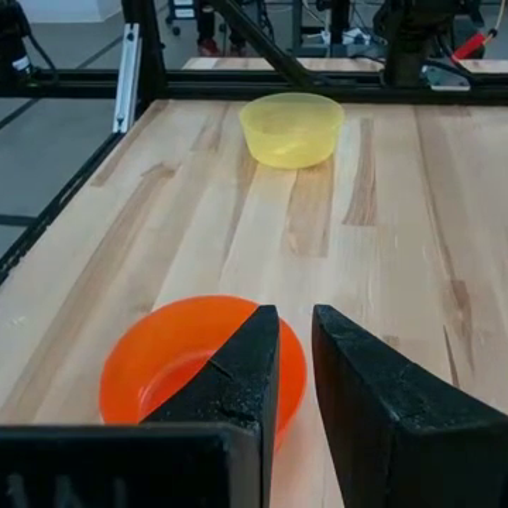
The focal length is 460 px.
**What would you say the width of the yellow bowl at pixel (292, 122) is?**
About 103 mm.

